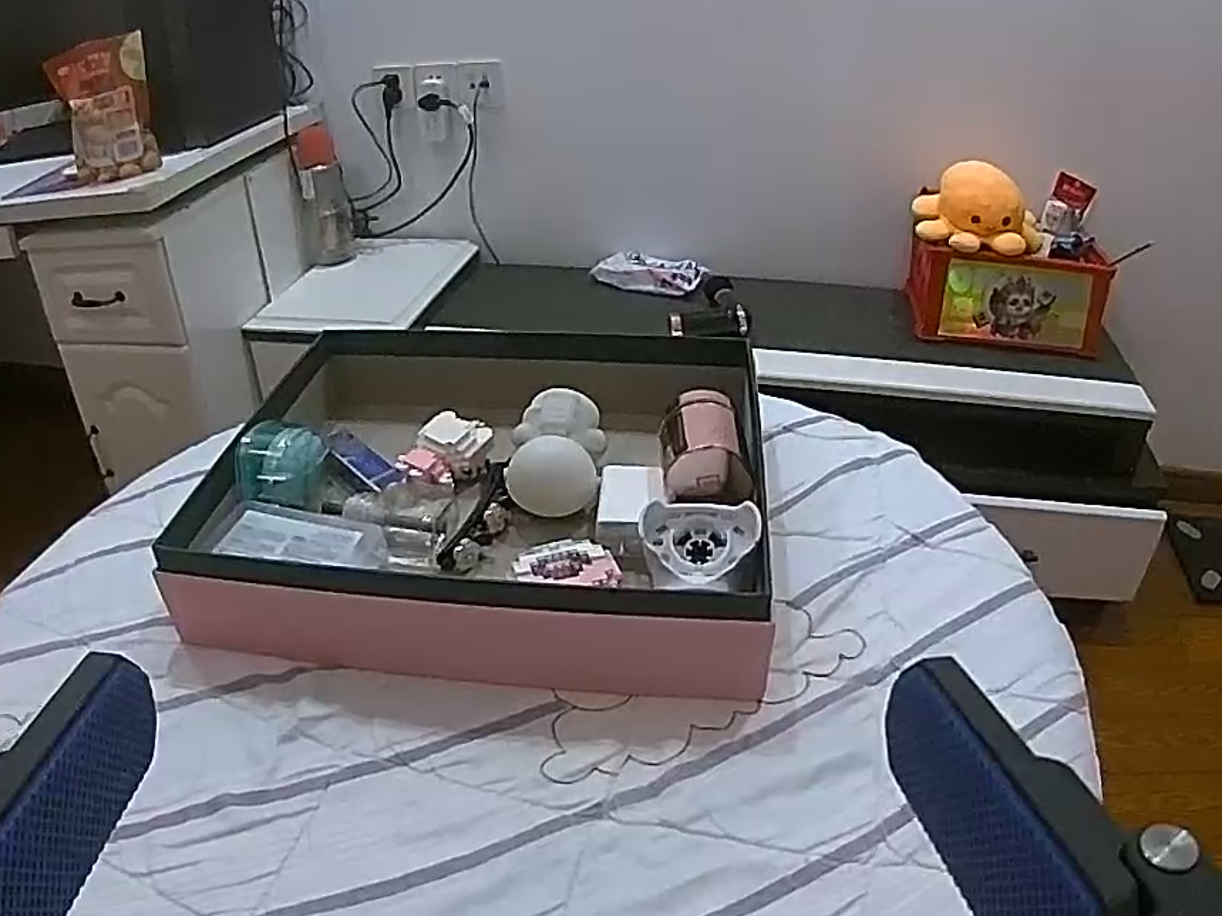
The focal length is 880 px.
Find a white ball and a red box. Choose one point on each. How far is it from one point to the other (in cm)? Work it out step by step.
White ball: at (549, 478), depth ≈ 45.7 cm
Red box: at (1047, 306), depth ≈ 120.3 cm
Offset across the image ≈ 85.3 cm
Depth offset = 120.3 - 45.7 = 74.6 cm
Total distance = sqrt(offset across the image^2 + depth offset^2) = sqrt(85.3^2 + 74.6^2) = 113.3 cm
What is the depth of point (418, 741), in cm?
35.4
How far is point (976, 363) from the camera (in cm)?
122.1
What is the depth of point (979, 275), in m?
1.214
